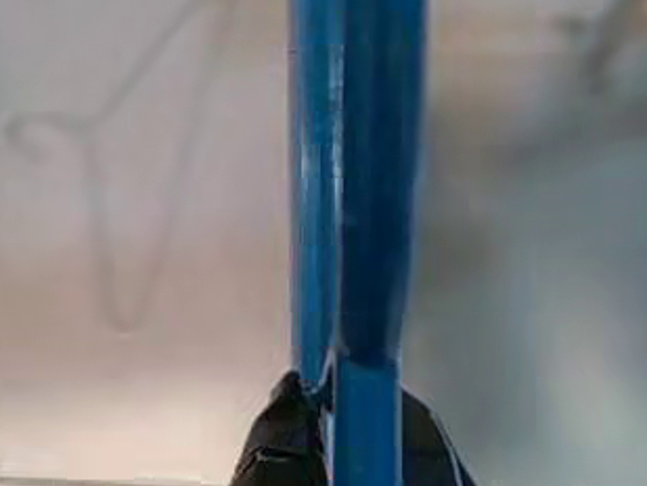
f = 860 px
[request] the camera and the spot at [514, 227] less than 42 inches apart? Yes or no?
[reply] yes
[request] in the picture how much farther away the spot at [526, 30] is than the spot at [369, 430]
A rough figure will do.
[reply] about 31 inches
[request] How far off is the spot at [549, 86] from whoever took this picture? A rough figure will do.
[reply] about 34 inches
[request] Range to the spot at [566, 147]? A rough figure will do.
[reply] about 33 inches
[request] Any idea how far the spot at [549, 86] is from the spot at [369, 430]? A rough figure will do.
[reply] about 33 inches
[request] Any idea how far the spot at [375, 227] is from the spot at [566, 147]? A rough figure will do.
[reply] about 32 inches
